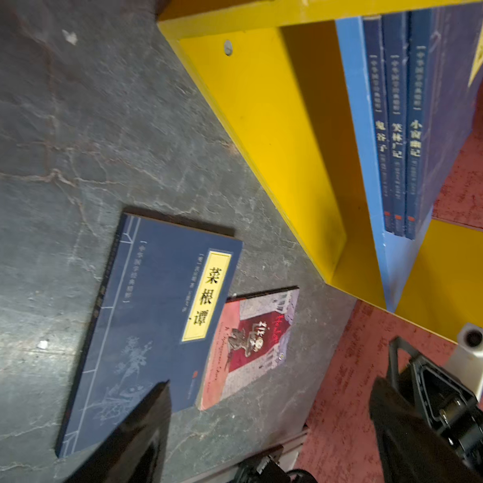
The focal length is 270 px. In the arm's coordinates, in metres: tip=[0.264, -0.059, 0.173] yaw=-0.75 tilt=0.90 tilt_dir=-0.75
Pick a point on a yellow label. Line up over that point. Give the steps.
Yellow label: pixel (216, 264)
Where the gripper would land: (74, 246)
Offset right in the picture ≈ 0.111 m
Offset up in the picture ≈ -0.062 m
Picture right, in the arm's axes = (cos(yaw), sin(yaw)) = (cos(-0.75), sin(-0.75)) = (0.732, -0.682)
Picture up, in the arm's axes = (-sin(yaw), cos(yaw)) = (0.682, 0.732)
Move = offset right · picture right + offset up · picture up = 0.111 · (0.732, -0.682) + (-0.062) · (0.682, 0.732) = (0.039, -0.121) m
Target = tip + move = (0.264, -0.059) + (0.039, -0.121) = (0.303, -0.180) m
Distance to move = √(0.039² + (-0.121)²) = 0.127 m
Lined up before moving (within 0.02 m)? 0.127 ≥ 0.02, so no
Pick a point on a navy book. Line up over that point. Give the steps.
Navy book: pixel (170, 267)
Where the gripper would land: (74, 246)
Offset right in the picture ≈ 0.062 m
Offset up in the picture ≈ -0.043 m
Picture right, in the arm's axes = (cos(yaw), sin(yaw)) = (cos(-0.75), sin(-0.75)) = (0.732, -0.682)
Picture up, in the arm's axes = (-sin(yaw), cos(yaw)) = (0.682, 0.732)
Move = offset right · picture right + offset up · picture up = 0.062 · (0.732, -0.682) + (-0.043) · (0.682, 0.732) = (0.016, -0.074) m
Target = tip + move = (0.264, -0.059) + (0.016, -0.074) = (0.280, -0.133) m
Distance to move = √(0.016² + (-0.074)²) = 0.076 m
Lined up before moving (within 0.02 m)? 0.076 ≥ 0.02, so no
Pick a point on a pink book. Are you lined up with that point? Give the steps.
Pink book: pixel (248, 349)
Where the gripper would land: (74, 246)
Offset right in the picture ≈ 0.161 m
Offset up in the picture ≈ -0.226 m
Picture right, in the arm's axes = (cos(yaw), sin(yaw)) = (cos(-0.75), sin(-0.75)) = (0.732, -0.682)
Picture up, in the arm's axes = (-sin(yaw), cos(yaw)) = (0.682, 0.732)
Move = offset right · picture right + offset up · picture up = 0.161 · (0.732, -0.682) + (-0.226) · (0.682, 0.732) = (-0.036, -0.275) m
Target = tip + move = (0.264, -0.059) + (-0.036, -0.275) = (0.228, -0.334) m
Distance to move = √((-0.036)² + (-0.275)²) = 0.277 m
Lined up (within 0.02 m)? 0.277 ≥ 0.02, so no
